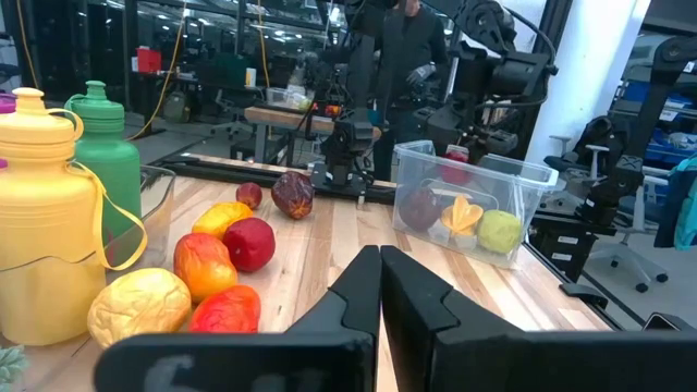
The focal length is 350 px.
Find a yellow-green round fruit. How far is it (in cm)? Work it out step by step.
Location: (499, 228)
Endpoints: (477, 229), (519, 233)
Apparent size = sqrt((519 - 477)**2 + (233 - 229)**2) = 42 px
Real size ~ 6.2 cm
Distance from the camera = focal length * real size / apparent size = 350 * 6.2 / 42 = 51.7 cm
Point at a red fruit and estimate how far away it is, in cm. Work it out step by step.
Location: (247, 239)
Endpoints: (240, 220), (261, 267)
Apparent size = sqrt((261 - 240)**2 + (267 - 220)**2) = 51 px
Real size ~ 6.4 cm
Distance from the camera = focal length * real size / apparent size = 350 * 6.4 / 51 = 43.9 cm
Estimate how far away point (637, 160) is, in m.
0.717
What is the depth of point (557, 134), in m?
3.578
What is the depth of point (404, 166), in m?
0.600
